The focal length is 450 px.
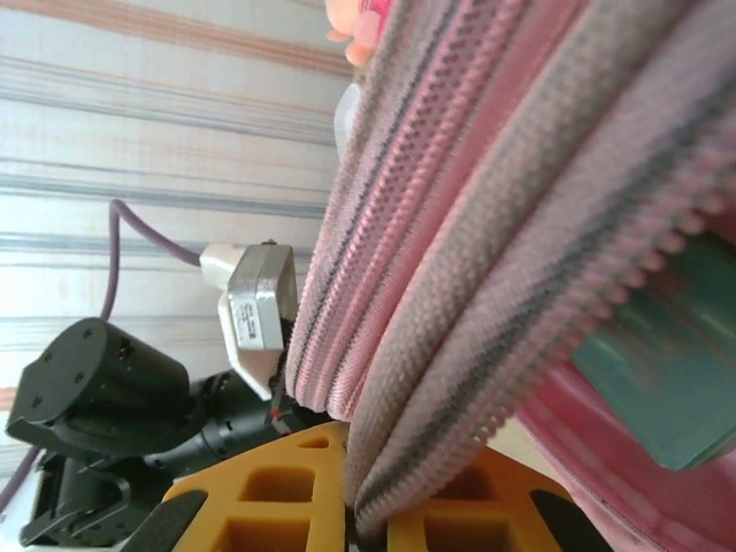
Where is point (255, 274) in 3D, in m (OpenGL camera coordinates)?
(-0.052, 0.000, -0.216)

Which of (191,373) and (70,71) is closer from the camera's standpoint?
(70,71)

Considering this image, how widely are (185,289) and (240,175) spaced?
0.19m

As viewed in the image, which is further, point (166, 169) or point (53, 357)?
point (166, 169)

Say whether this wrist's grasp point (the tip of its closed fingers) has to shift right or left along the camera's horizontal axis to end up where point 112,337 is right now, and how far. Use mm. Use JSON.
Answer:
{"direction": "left", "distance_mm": 127}

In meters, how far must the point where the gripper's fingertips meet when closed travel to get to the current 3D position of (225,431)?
0.19

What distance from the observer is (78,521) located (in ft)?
0.87

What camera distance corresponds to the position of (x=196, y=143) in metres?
0.64

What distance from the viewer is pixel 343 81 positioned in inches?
27.19

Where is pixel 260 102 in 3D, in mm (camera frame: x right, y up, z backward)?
(-153, 248, -657)

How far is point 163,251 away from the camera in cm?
66.0

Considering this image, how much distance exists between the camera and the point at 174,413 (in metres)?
0.24

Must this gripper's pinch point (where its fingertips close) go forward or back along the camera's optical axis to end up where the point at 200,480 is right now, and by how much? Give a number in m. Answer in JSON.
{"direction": "back", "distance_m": 0.028}

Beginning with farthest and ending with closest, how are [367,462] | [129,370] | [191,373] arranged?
[191,373] → [129,370] → [367,462]

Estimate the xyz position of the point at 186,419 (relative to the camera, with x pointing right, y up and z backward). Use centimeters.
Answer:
(-9.8, -8.0, -24.8)

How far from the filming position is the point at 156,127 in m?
0.62

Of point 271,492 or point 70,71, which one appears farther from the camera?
point 70,71

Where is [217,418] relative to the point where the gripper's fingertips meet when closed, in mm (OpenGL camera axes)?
(-84, -48, -161)

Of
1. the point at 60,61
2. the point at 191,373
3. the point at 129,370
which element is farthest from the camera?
the point at 191,373

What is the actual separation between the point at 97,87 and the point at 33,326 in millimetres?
336

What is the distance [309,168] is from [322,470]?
670mm

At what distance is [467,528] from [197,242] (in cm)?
67.3

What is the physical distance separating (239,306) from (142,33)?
0.54m

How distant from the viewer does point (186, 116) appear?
0.63 metres

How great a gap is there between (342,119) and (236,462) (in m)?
0.51

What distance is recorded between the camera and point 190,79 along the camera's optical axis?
61.7 centimetres

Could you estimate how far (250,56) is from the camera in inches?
25.04
